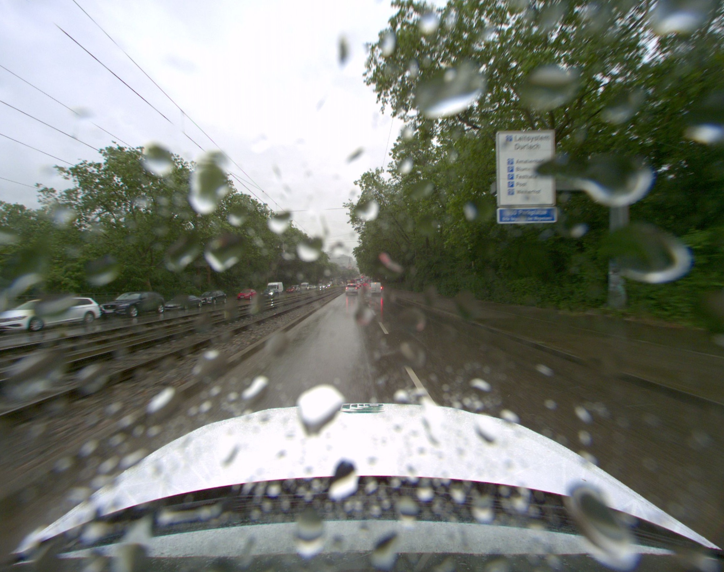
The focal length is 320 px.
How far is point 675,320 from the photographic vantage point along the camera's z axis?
889cm

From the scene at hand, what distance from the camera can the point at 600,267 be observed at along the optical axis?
40.0 feet

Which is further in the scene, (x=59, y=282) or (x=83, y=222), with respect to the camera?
(x=83, y=222)

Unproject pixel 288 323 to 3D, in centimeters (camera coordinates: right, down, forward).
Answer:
(-267, 133, 1126)

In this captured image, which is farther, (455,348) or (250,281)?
(250,281)

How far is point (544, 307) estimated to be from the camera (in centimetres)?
1405

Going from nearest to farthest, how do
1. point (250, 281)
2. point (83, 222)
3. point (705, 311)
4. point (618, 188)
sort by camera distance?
point (705, 311) < point (618, 188) < point (83, 222) < point (250, 281)

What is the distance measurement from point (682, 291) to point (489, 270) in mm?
11524

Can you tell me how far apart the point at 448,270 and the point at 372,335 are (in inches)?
926

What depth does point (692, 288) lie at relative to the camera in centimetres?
861

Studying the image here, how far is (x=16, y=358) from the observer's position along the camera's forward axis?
20.0 feet

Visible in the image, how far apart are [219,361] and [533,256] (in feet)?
46.7

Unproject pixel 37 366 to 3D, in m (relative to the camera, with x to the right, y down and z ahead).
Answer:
(-5.95, 1.45, 5.60)

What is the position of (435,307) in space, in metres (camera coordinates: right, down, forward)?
(4.00, 1.17, 17.36)

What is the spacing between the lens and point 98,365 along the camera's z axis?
5.88 metres

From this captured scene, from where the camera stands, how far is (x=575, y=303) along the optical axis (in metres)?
12.6

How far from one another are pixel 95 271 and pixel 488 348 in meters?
35.7

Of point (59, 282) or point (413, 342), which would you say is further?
point (59, 282)

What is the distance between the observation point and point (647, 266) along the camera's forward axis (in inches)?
383

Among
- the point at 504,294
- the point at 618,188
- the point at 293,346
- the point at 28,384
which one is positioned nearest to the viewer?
the point at 28,384

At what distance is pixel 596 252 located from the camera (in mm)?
12477

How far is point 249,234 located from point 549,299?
4053cm

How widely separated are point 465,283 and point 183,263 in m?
39.0
